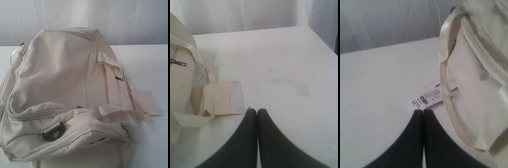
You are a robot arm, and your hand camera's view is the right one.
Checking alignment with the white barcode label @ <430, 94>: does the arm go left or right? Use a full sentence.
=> To bring the tool in line with the white barcode label @ <430, 94>, nudge it right.
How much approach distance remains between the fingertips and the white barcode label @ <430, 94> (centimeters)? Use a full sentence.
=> The approach depth from the fingertips to the white barcode label @ <430, 94> is about 25.0 cm.
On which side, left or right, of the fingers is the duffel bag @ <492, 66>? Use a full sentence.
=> The duffel bag @ <492, 66> is positioned to the gripper's right.
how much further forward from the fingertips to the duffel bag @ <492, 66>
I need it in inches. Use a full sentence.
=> In the pointing direction, the distance still to close between the jaws and the duffel bag @ <492, 66> is 4.2 in.
